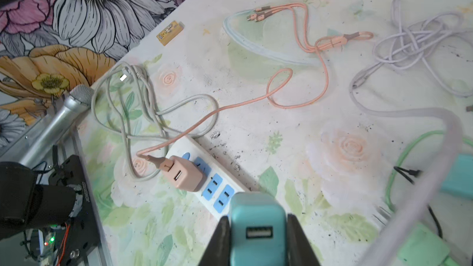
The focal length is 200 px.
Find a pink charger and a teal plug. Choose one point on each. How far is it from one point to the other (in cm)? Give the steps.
Pink charger: at (183, 175), depth ≈ 24.8 cm
Teal plug: at (258, 229), depth ≈ 8.1 cm
Offset in the image plane ≈ 9.8 cm
Depth offset = 24.8 - 8.1 = 16.7 cm
Total distance = √(offset in the image plane² + depth offset²) = √(9.8² + 16.7²) = 19.4 cm
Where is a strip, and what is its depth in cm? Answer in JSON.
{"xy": [217, 182], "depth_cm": 28.1}
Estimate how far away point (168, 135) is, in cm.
37.5
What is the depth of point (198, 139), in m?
0.353
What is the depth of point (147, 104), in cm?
41.6
